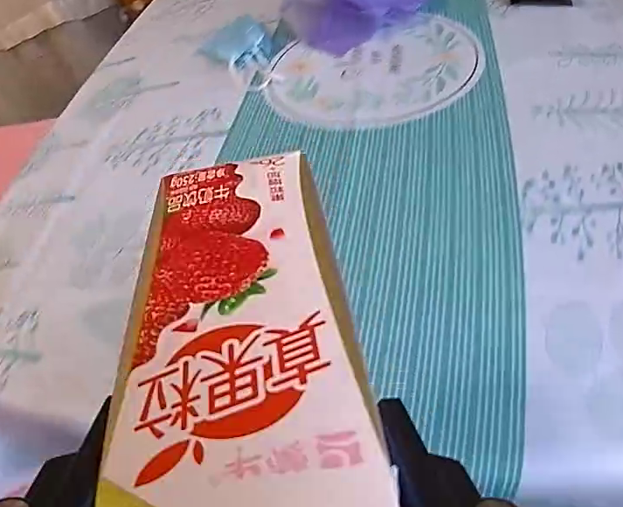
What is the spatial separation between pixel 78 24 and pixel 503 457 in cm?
147.8

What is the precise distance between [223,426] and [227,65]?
0.501 metres

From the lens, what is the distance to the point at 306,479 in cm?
8.4

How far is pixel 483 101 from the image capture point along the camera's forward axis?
1.315ft

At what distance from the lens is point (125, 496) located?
0.082m

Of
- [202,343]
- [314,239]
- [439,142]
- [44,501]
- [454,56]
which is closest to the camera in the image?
[44,501]

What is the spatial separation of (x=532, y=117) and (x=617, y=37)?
16.9 centimetres

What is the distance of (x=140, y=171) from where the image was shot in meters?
0.448

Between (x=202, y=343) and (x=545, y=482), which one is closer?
(x=202, y=343)

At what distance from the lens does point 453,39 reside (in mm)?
470

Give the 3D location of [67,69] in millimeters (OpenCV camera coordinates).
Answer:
(-693, -540, 1375)

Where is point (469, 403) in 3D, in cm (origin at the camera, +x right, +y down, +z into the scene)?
(8.1, 7.4, 25.6)

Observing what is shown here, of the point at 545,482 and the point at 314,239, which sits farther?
the point at 545,482

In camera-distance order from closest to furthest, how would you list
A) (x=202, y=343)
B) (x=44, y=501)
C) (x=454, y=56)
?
(x=44, y=501) < (x=202, y=343) < (x=454, y=56)

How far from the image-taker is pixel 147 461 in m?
0.088

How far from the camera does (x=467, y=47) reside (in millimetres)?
457

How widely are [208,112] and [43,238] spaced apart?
0.189 meters

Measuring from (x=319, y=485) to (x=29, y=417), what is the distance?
1.014 feet

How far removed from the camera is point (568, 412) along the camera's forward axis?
23.8 cm

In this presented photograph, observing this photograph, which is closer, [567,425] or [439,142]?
[567,425]

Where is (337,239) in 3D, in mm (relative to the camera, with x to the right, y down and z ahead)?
(17, -9, 345)

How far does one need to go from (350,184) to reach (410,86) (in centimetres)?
12.4

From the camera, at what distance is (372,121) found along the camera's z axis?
0.414m
